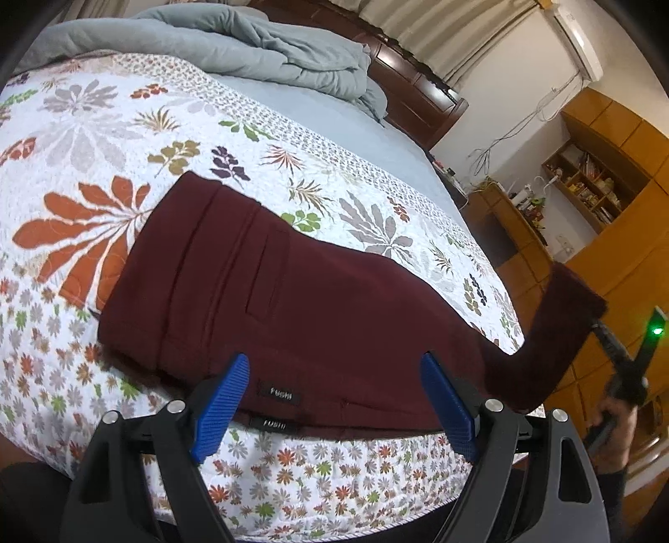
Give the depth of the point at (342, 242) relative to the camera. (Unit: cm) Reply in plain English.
34.9 cm, roughly.

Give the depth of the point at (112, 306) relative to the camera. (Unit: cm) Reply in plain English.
11.3 cm, roughly.

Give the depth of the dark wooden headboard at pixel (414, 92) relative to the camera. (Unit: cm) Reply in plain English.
144.3 cm, roughly.

